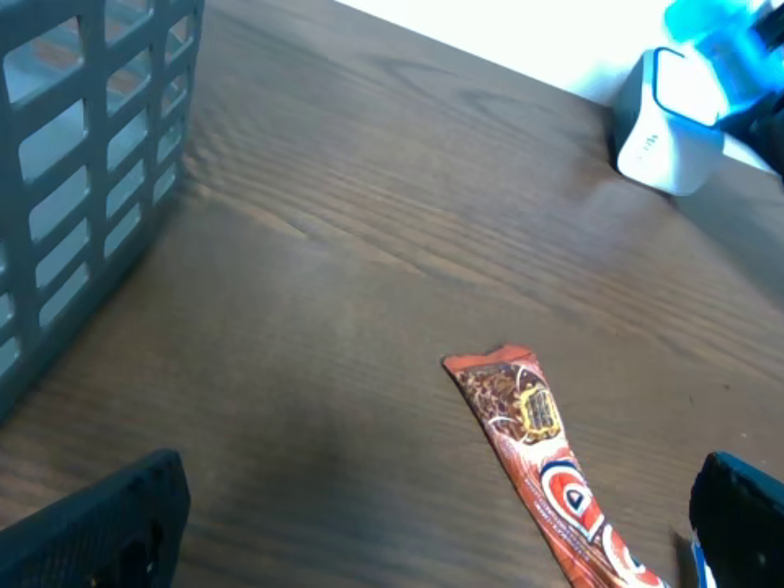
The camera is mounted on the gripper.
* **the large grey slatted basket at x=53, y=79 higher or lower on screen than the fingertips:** higher
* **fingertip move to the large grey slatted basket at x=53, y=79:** 9.4 centimeters to the left, 6.3 centimeters up, 6.9 centimeters forward
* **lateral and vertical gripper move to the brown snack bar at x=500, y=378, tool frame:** 3.3 centimeters to the right, 8.3 centimeters down
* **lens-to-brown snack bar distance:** 26.8 centimeters
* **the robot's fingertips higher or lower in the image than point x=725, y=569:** higher
